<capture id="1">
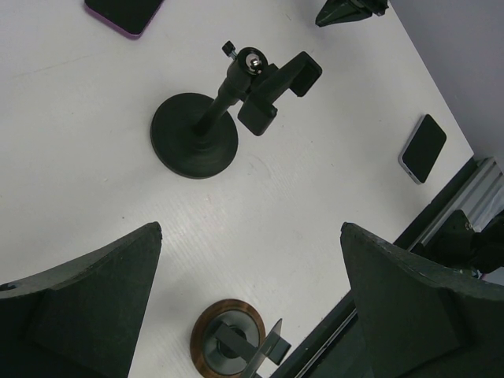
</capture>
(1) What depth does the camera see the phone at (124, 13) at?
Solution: approximately 0.377 m
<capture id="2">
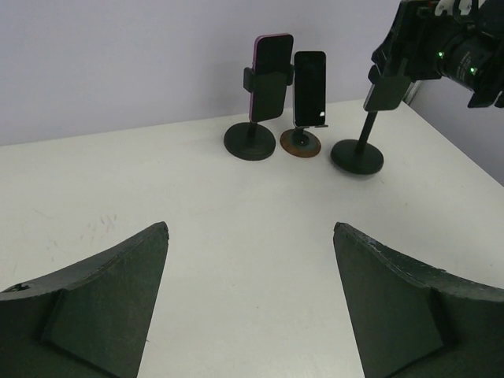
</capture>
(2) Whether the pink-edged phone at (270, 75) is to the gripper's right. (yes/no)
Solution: yes
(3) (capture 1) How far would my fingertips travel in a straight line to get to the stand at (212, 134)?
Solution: approximately 0.260 m
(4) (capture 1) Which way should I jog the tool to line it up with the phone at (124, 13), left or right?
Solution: left
